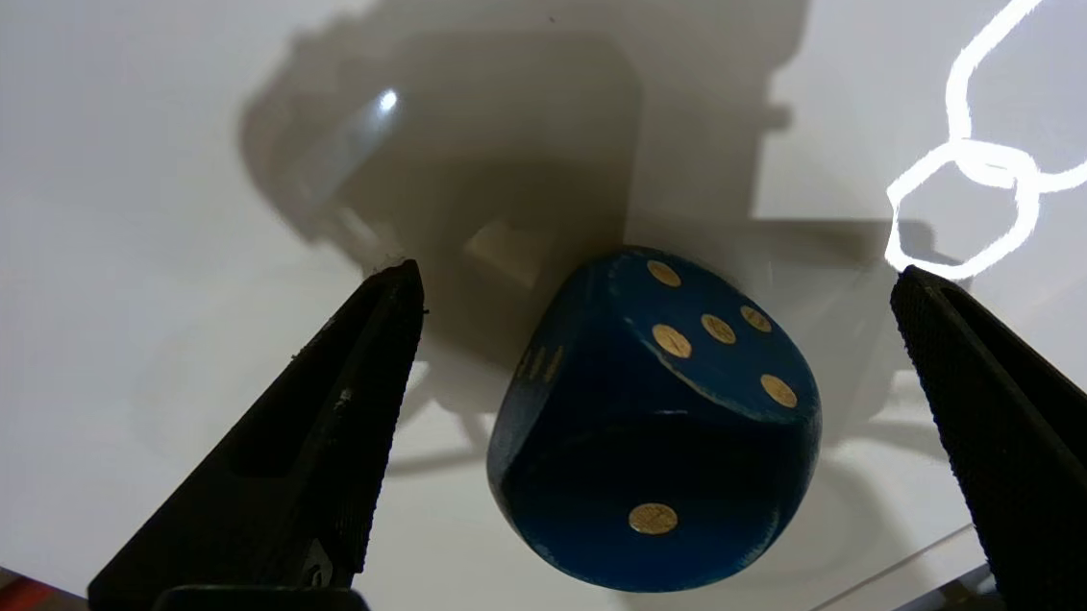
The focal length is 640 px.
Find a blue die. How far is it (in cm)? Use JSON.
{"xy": [656, 435], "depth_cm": 10.1}
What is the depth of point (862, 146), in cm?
12.6
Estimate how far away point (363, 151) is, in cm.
13.2
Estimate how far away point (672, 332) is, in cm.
11.3
